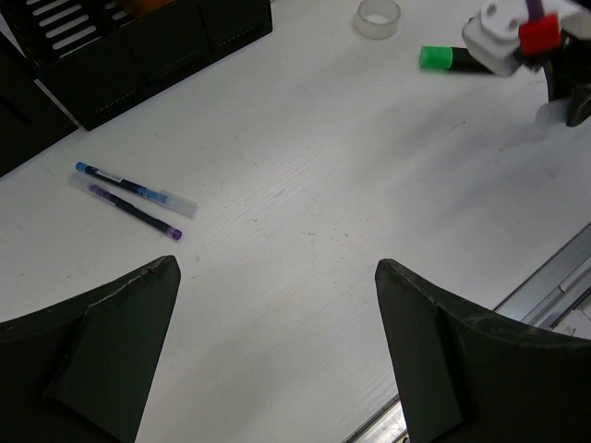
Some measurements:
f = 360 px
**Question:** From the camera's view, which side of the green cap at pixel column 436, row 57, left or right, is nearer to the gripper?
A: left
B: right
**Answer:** A

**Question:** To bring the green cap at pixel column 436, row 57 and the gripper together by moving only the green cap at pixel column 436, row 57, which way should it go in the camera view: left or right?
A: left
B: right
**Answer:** A

